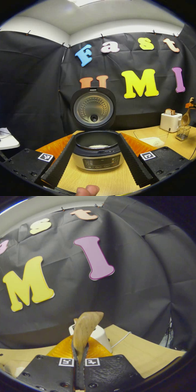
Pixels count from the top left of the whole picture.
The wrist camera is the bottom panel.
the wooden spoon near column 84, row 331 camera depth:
95 millimetres
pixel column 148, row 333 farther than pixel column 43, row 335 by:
104 millimetres
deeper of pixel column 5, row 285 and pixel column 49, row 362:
pixel column 5, row 285
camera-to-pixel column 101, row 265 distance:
478 millimetres
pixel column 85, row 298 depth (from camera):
476 millimetres
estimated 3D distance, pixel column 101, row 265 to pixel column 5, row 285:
655 millimetres
